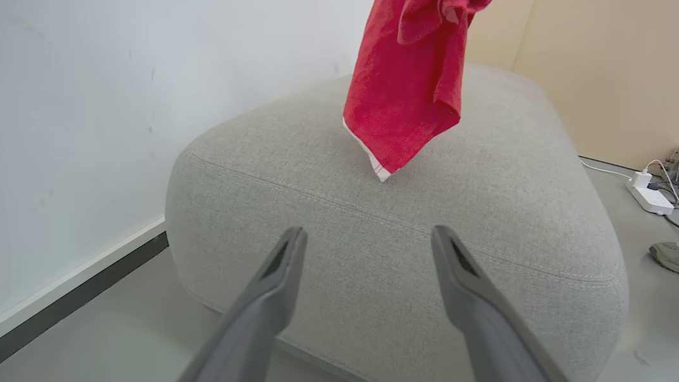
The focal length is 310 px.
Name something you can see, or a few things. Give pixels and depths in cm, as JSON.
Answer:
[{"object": "grey seat", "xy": [399, 235], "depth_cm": 29.7}, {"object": "power strip", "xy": [650, 195], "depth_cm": 102.3}]

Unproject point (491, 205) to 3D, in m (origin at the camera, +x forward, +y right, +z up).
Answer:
(0.302, 0.154, -0.015)

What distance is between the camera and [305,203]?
1.078 ft

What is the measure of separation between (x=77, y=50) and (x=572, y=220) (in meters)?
0.667

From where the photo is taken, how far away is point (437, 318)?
0.930 ft

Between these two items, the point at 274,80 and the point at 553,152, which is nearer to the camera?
the point at 553,152

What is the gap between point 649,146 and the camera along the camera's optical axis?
1.121m

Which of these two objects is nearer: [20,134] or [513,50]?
[20,134]

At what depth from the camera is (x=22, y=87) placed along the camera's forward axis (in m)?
0.410

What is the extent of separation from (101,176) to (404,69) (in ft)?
1.726

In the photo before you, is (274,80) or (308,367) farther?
(274,80)

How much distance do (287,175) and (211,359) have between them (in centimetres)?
29.1

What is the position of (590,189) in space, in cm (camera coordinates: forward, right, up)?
(34.7, 30.1, 0.3)

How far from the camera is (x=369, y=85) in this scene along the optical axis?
303 mm

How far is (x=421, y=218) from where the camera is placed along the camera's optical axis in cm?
29.9

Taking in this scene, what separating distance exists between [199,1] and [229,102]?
0.205 metres

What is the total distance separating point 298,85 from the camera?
0.972m

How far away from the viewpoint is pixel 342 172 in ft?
1.122
